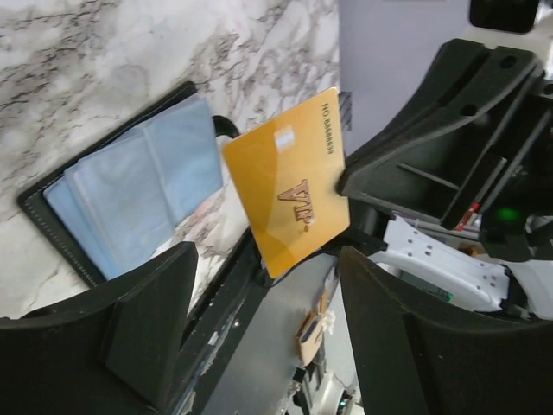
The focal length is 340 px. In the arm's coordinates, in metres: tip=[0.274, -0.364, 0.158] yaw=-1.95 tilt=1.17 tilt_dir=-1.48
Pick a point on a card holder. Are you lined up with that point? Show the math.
Card holder: pixel (31, 201)
Going straight down, the gripper lands at: (70, 203)
Offset right in the picture ≈ -0.017 m
Offset up in the picture ≈ 0.008 m
Picture right, in the arm's axes = (cos(yaw), sin(yaw)) = (cos(-1.95), sin(-1.95)) = (-0.370, -0.929)
Picture up, in the arm's axes = (-sin(yaw), cos(yaw)) = (0.929, -0.370)
Move = offset right × picture right + offset up × picture up = -0.017 × (-0.370, -0.929) + 0.008 × (0.929, -0.370) = (0.014, 0.013) m
New position = tip + move = (0.274, -0.364) + (0.014, 0.013) = (0.288, -0.351) m
Length of the move = √(0.014² + 0.013²) = 0.019 m
Lined up (within 0.02 m)? 0.019 < 0.02, so yes
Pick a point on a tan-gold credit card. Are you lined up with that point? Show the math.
Tan-gold credit card: pixel (285, 164)
Going straight down, the gripper lands at: (70, 203)
Offset right in the picture ≈ 0.015 m
Offset up in the picture ≈ 0.037 m
Picture right, in the arm's axes = (cos(yaw), sin(yaw)) = (cos(-1.95), sin(-1.95)) = (-0.370, -0.929)
Picture up, in the arm's axes = (-sin(yaw), cos(yaw)) = (0.929, -0.370)
Move = offset right × picture right + offset up × picture up = 0.015 × (-0.370, -0.929) + 0.037 × (0.929, -0.370) = (0.029, -0.028) m
New position = tip + move = (0.274, -0.364) + (0.029, -0.028) = (0.303, -0.392) m
Length of the move = √(0.029² + (-0.028)²) = 0.040 m
Lined up (within 0.02 m)? 0.040 ≥ 0.02, so no
